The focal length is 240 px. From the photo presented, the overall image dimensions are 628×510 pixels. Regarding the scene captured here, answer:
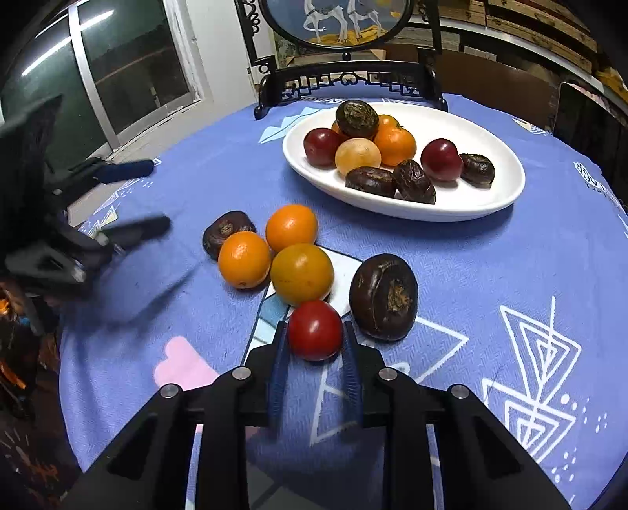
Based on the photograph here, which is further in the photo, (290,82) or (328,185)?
(290,82)

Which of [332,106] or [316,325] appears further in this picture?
[332,106]

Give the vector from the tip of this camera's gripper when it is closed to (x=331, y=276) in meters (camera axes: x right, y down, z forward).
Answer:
(0.007, -0.031, 0.005)

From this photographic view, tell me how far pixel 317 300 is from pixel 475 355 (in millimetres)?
96

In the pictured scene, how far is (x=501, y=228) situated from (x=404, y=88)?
0.42 meters

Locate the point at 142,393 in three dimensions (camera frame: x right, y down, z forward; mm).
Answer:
(-118, 86, 116)

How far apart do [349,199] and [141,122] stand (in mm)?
1365

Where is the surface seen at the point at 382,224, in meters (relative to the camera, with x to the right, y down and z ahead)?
(0.051, -0.033, 0.180)

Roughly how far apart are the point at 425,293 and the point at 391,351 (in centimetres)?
4.3

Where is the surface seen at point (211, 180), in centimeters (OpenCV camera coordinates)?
(-13.1, -10.9, 27.0)

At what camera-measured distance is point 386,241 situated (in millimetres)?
169

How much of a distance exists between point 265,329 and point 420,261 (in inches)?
4.34

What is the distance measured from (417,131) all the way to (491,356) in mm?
287

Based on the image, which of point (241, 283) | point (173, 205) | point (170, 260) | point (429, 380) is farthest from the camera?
point (173, 205)

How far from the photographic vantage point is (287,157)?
193 mm

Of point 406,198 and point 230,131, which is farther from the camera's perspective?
point 230,131

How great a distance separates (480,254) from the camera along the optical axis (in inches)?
5.86

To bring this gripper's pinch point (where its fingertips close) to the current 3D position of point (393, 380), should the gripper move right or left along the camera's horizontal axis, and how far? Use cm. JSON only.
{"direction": "right", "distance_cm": 2.5}

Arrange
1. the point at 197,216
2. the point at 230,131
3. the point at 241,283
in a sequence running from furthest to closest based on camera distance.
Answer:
the point at 230,131 > the point at 197,216 > the point at 241,283

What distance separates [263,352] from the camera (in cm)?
9.1

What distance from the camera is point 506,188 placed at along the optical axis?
0.16m

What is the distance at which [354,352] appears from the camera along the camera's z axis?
0.299 feet

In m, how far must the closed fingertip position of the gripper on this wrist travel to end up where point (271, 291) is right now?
0.05

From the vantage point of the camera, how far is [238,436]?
1.91 inches

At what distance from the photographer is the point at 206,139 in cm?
39.4

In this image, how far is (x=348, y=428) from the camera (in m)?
0.10

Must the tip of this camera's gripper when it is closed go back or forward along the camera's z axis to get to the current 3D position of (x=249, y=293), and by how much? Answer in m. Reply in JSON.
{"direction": "forward", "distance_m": 0.028}
